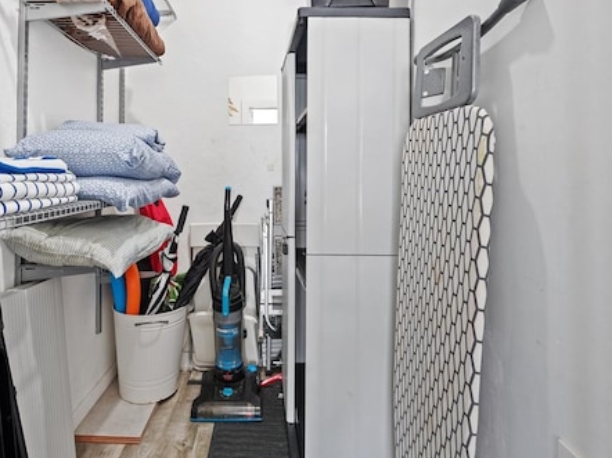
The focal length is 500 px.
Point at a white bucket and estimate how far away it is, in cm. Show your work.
Location: (148, 354)
Opposite edges: (140, 403), (155, 314)
Span in the image = sqrt((155 - 140)^2 + (403 - 314)^2) = 90 px
True span ≈ 38.5 cm
Distance = focal length * true span / span in the image = 500 * 38.5 / 90 = 213.9 cm
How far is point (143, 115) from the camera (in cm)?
256.2
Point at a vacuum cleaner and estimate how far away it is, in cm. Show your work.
Location: (227, 323)
Opposite edges: (227, 187), (227, 419)
Span in the image = 419 - 187 = 232 px
True span ≈ 102.2 cm
Distance = focal length * true span / span in the image = 500 * 102.2 / 232 = 220.3 cm
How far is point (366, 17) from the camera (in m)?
1.508
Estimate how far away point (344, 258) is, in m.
1.513
